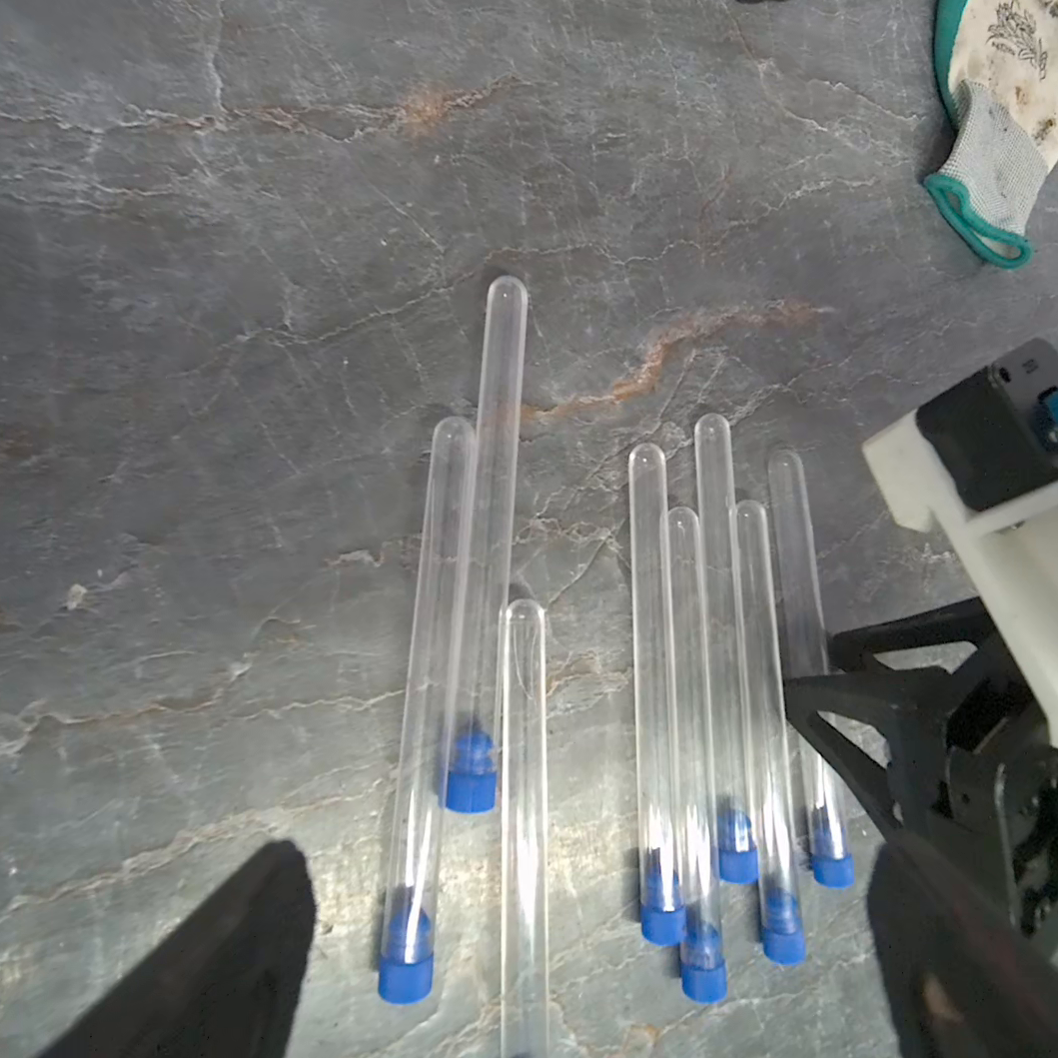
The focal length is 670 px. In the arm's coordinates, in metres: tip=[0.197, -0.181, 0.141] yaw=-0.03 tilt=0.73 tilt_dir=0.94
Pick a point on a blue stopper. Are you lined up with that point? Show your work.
Blue stopper: pixel (472, 764)
Going straight down, the gripper lands at: (392, 724)
Error right in the picture: about 0.022 m
Error up in the picture: about -0.011 m
Picture right, in the arm's axes = (cos(yaw), sin(yaw)) = (cos(-0.03), sin(-0.03)) = (1.000, -0.030)
Picture up, in the arm's axes = (-sin(yaw), cos(yaw)) = (0.030, 1.000)
Move = error right * picture right + error up * picture up = 0.022 * (1.000, -0.030) + (-0.011) * (0.030, 1.000) = (0.022, -0.012) m
Target = tip + move = (0.197, -0.181) + (0.022, -0.012) = (0.219, -0.193) m
Length of the move = sqrt(0.022^2 + (-0.012)^2) = 0.025 m
Lined up (within 0.02 m)? 0.025 >= 0.02, so no
